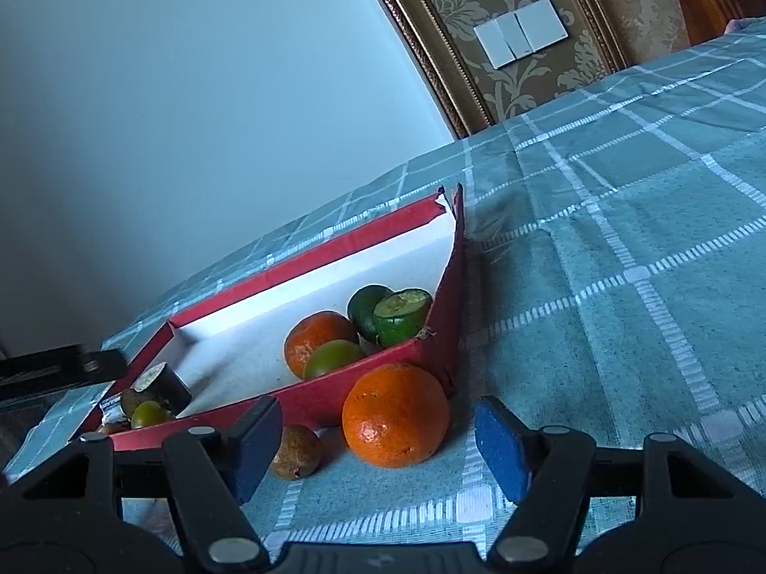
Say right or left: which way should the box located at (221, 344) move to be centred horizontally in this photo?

right

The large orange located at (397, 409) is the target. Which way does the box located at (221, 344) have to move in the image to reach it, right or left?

right

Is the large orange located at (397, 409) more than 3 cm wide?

yes

